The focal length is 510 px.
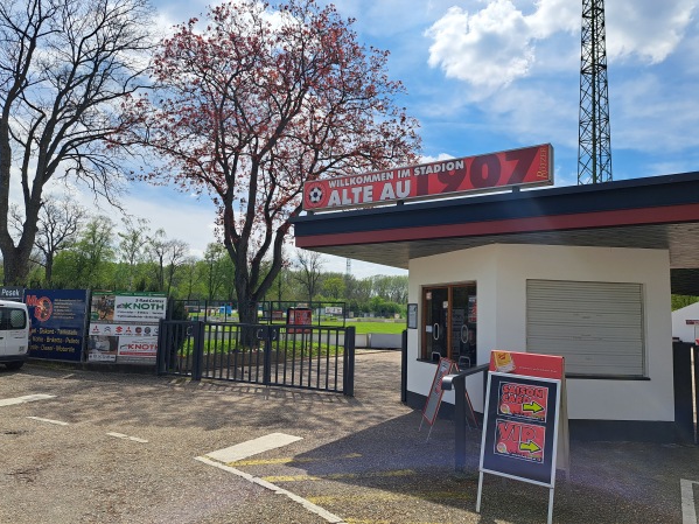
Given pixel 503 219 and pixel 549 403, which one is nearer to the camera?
pixel 549 403

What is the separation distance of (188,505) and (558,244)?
6.47 meters

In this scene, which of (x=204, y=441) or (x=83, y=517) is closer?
(x=83, y=517)

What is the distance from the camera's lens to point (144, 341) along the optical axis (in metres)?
13.5

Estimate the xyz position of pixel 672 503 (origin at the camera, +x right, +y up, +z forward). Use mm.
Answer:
(3296, -2462, 5219)

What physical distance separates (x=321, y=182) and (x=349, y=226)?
135cm

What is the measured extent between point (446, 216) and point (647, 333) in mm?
3842

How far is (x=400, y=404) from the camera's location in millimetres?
10415

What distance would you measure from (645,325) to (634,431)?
5.52ft

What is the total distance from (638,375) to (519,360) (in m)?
4.08

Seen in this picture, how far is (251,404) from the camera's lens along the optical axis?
9.82m

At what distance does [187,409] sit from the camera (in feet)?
30.5

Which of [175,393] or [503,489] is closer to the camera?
[503,489]

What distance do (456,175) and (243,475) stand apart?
17.3 feet

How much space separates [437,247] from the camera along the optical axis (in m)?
9.04

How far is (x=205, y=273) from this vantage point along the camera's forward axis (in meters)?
61.3

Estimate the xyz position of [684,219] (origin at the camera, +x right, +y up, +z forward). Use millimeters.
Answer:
(3942, 495, 6024)

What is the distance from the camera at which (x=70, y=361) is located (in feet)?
46.6

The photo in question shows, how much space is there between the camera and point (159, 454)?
6.44 metres

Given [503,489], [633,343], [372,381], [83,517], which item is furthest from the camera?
[372,381]

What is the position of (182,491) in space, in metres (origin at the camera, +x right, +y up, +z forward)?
(-1.68, -2.32, 5.15)

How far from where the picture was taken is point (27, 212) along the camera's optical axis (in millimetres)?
21876

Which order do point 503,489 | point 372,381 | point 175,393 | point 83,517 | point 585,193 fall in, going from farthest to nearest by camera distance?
point 372,381 → point 175,393 → point 585,193 → point 503,489 → point 83,517
